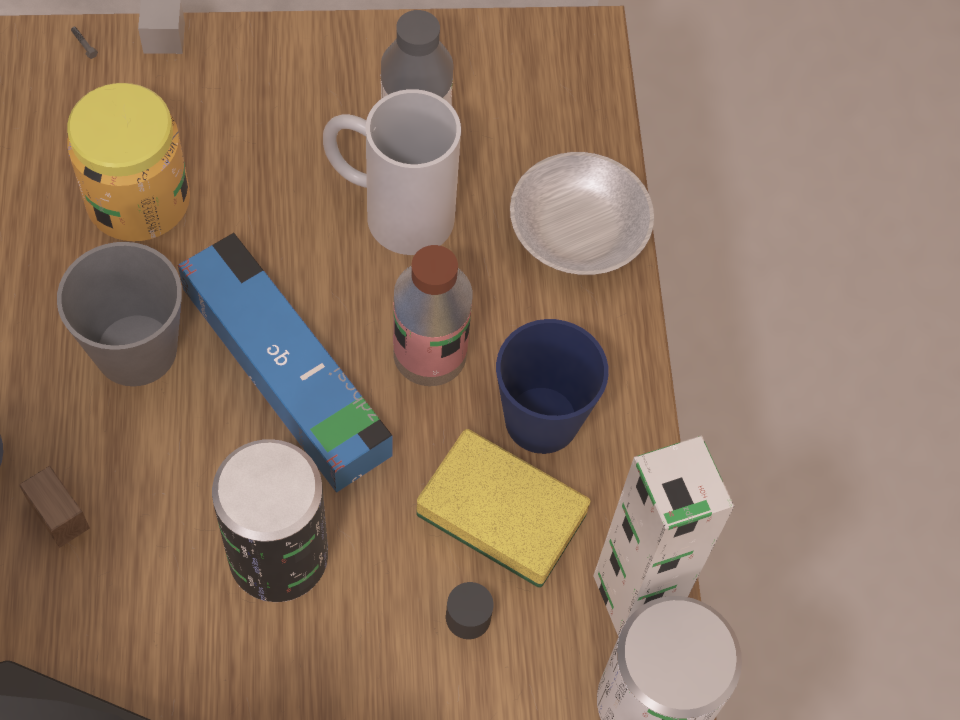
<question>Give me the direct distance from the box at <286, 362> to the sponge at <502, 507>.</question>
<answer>17.8 centimeters</answer>
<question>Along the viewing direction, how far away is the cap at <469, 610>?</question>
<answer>103.8 centimeters</answer>
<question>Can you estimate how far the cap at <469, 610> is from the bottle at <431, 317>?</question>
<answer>19.2 centimeters</answer>
